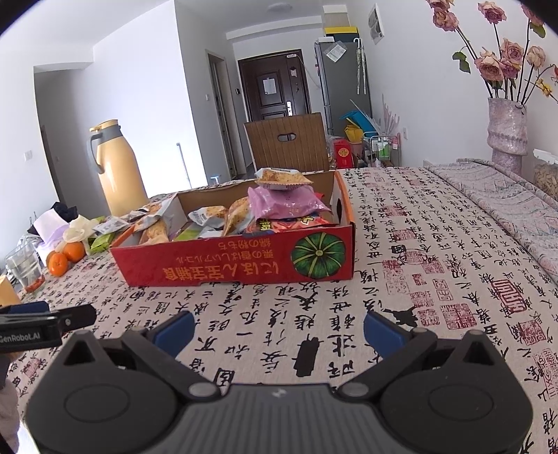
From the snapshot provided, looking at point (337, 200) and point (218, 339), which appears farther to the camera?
point (337, 200)

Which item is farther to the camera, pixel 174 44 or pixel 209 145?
pixel 209 145

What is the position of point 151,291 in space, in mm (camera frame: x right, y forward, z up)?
(-182, 333, -55)

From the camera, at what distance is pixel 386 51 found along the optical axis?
1.53 meters

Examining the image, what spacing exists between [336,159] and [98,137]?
66.60 inches

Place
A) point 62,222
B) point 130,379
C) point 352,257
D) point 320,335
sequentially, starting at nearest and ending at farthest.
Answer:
1. point 130,379
2. point 320,335
3. point 352,257
4. point 62,222

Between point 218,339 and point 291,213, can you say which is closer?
point 218,339

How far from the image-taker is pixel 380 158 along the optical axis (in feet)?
6.05

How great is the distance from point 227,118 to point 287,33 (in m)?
2.08

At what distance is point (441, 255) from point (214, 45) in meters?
4.30

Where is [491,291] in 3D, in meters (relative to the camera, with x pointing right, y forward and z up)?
(0.242, 0.220, -0.045)

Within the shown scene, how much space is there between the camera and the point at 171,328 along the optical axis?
0.10 metres

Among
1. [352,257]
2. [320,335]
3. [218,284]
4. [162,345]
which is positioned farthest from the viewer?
[218,284]

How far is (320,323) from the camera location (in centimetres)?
24.2

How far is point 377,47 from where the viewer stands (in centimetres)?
170.3

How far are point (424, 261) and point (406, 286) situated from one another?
62 mm

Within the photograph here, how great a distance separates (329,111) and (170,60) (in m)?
1.98

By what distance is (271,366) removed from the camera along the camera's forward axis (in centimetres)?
20.7

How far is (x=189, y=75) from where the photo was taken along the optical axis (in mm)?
2360

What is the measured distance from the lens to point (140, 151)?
107.03 inches

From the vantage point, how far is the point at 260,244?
27.6 cm

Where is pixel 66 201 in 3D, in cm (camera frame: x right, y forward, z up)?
(-358.3, 320.0, 85.9)

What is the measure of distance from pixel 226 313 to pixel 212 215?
0.583ft
